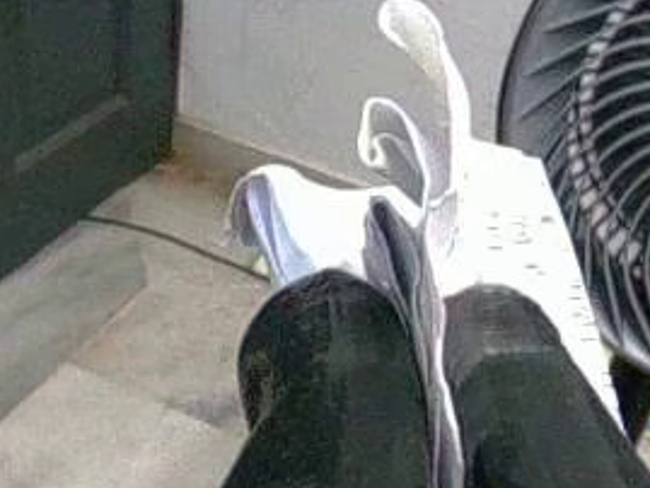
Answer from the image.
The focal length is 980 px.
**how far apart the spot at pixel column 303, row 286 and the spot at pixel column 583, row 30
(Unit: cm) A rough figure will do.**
40 cm.

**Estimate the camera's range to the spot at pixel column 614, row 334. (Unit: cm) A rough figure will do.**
50 cm.

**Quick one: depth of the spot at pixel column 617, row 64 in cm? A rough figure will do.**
46 cm.

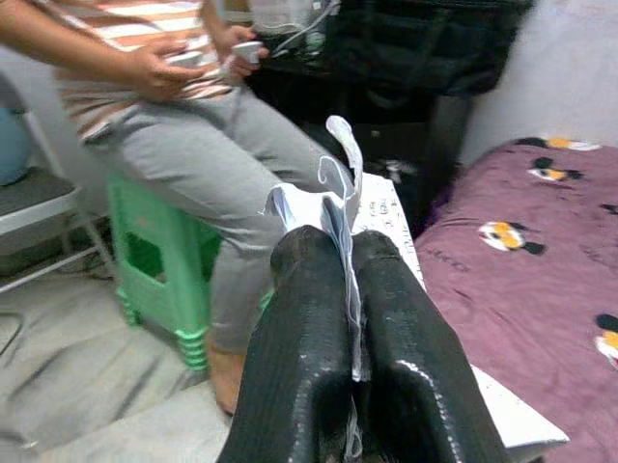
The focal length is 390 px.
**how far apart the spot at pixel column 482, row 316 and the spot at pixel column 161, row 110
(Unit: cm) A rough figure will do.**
67 cm.

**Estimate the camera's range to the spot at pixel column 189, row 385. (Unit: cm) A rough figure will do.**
99 cm.

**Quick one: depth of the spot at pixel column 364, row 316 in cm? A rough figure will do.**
7 cm.

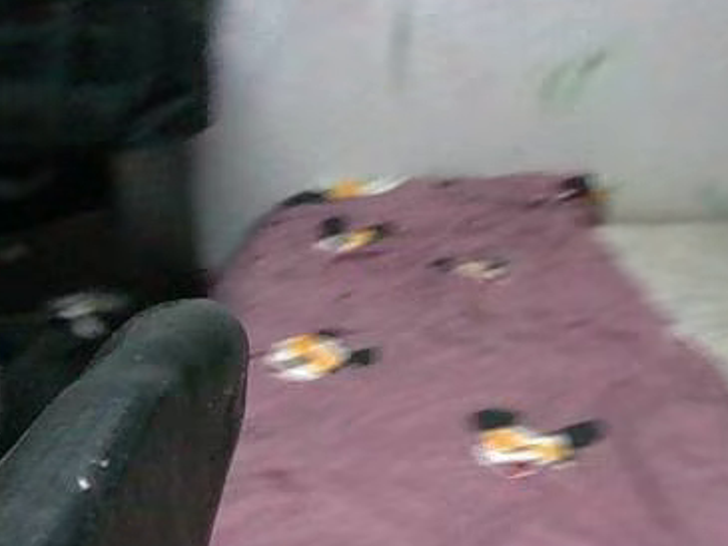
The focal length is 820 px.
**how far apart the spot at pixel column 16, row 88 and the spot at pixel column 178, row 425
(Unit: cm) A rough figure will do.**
111 cm.

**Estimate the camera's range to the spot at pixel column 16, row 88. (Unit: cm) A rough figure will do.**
108 cm.

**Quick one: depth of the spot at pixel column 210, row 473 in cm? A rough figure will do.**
9 cm.

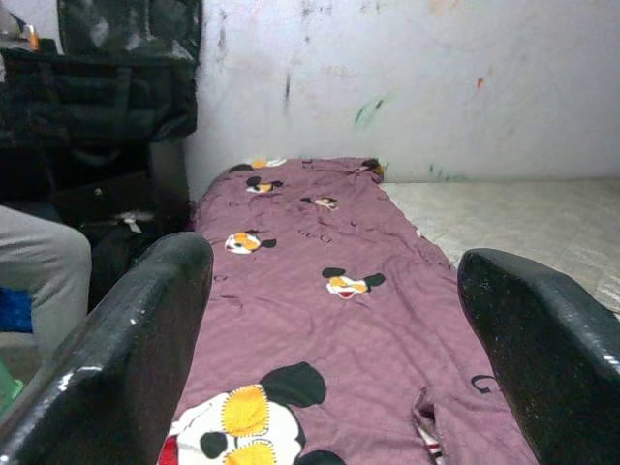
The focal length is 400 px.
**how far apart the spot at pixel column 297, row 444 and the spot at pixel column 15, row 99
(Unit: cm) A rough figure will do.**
108 cm.

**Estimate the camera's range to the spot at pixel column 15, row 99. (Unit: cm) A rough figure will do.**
100 cm.

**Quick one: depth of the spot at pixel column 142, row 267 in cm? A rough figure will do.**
8 cm.

